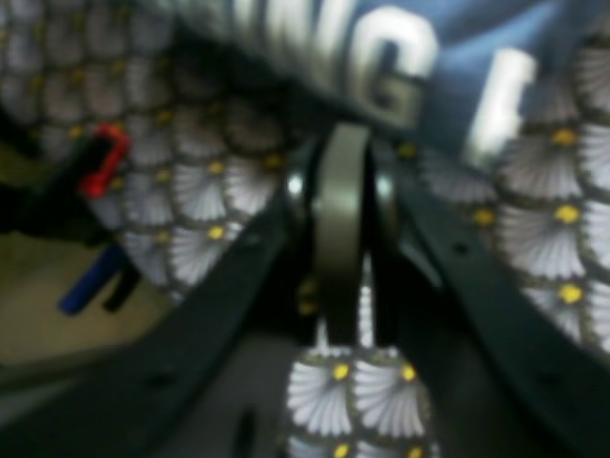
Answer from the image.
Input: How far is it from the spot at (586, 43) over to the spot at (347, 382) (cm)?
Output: 15.2 cm
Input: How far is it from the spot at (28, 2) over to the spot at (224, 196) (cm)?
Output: 16.0 cm
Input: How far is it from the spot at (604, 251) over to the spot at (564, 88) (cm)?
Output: 5.8 cm
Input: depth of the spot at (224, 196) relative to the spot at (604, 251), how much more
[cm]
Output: 5.8 cm
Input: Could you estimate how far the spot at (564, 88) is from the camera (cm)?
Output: 16.5 cm
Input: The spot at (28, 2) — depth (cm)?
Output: 27.0 cm
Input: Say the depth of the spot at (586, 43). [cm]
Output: 16.2 cm
